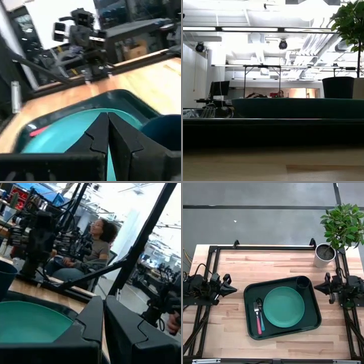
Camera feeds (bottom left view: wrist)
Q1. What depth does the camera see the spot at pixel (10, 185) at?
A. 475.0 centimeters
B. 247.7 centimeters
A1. A.

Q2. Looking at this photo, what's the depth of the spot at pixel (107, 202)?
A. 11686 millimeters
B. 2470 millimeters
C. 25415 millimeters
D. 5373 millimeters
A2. D.

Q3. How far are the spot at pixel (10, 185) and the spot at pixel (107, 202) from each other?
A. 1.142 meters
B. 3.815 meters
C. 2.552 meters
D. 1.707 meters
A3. C.

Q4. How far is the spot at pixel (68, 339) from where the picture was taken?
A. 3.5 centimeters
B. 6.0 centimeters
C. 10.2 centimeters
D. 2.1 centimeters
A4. B.

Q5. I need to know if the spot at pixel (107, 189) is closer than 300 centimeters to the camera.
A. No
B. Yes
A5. A.

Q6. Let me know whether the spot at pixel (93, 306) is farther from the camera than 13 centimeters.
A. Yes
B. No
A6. B.

